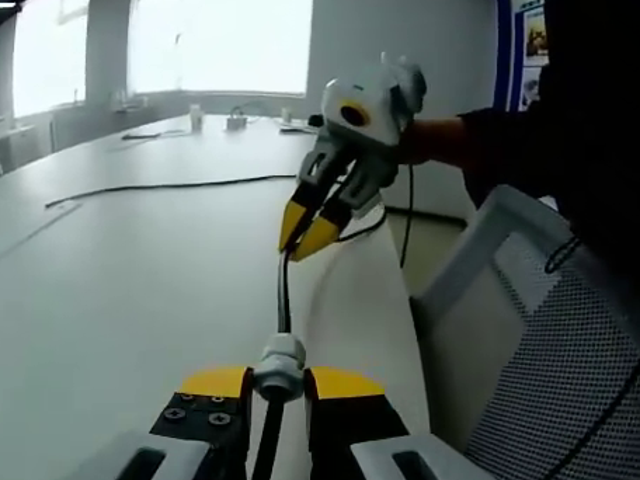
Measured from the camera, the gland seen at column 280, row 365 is 0.11 m away.
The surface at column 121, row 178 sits 0.59 m from the camera.
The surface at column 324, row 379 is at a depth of 0.10 m.
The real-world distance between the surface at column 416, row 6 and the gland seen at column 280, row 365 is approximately 2.61 m.
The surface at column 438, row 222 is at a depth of 2.57 m.
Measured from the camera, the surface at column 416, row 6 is 1.72 m away.
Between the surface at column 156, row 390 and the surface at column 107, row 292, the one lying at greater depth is the surface at column 107, row 292.
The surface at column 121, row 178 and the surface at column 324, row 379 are 0.71 m apart.
